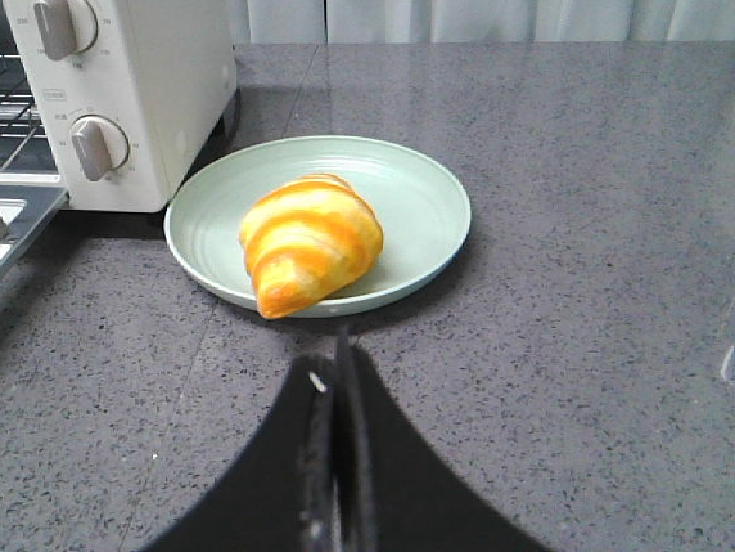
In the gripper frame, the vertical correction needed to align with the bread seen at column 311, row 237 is 4.9 cm down.
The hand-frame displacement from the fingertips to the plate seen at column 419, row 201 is 6.4 cm to the right, 6.6 cm down and 32.2 cm forward.
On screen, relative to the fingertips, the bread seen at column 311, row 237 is higher.
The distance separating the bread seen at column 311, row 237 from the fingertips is 21.4 cm.
